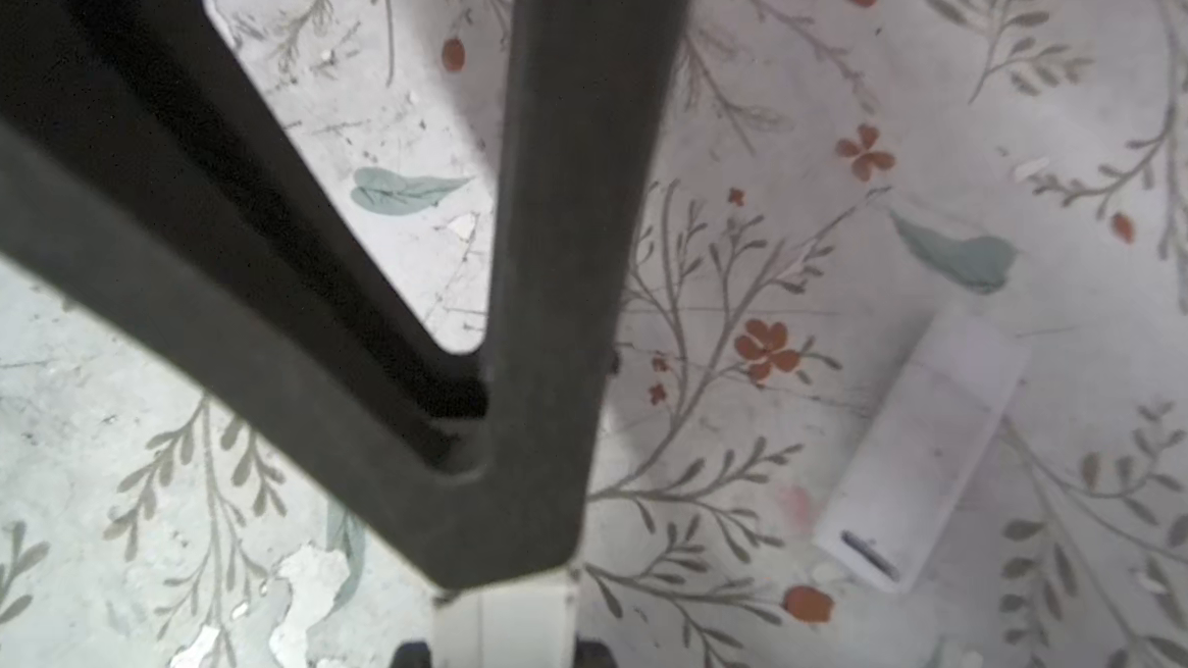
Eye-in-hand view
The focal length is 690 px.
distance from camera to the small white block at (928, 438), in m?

0.132 meters

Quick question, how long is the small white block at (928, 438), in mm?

55 millimeters

